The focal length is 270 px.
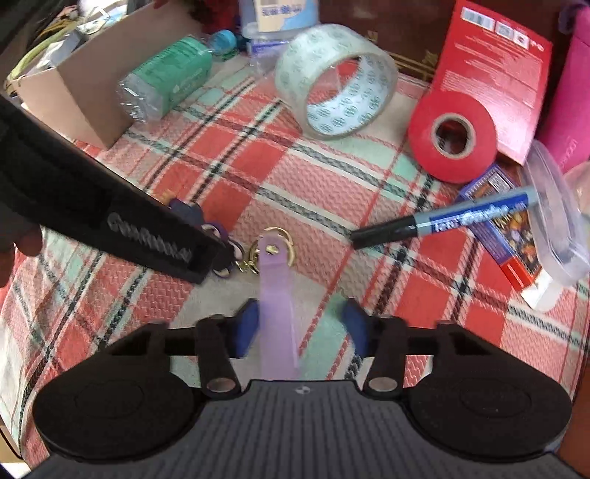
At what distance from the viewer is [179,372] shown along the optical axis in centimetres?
14.0

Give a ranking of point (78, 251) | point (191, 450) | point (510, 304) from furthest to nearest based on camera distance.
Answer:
point (78, 251)
point (510, 304)
point (191, 450)

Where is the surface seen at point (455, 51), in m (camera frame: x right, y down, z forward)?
(0.129, -0.158, 0.167)

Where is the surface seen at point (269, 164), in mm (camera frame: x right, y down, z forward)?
(-26, -57, 208)

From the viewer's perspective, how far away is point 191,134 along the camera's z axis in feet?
0.748

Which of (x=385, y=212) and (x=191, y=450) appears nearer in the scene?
(x=191, y=450)

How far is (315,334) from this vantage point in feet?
0.508

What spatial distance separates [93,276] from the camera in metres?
0.170

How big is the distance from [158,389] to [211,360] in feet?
0.062

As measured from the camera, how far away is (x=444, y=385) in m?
0.051

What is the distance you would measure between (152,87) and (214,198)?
0.127 metres

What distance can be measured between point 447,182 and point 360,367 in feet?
0.516

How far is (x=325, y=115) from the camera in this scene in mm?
227

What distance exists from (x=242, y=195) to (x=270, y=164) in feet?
0.113

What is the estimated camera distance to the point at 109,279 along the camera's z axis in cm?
16.9

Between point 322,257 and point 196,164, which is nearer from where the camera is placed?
point 322,257

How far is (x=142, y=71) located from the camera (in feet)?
0.624

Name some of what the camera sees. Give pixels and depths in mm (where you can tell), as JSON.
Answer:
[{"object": "blue marker", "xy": [442, 220], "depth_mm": 157}, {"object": "clear lid", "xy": [556, 217]}, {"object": "red box", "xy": [490, 74], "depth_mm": 160}, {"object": "lilac strap", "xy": [276, 309], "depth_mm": 155}]
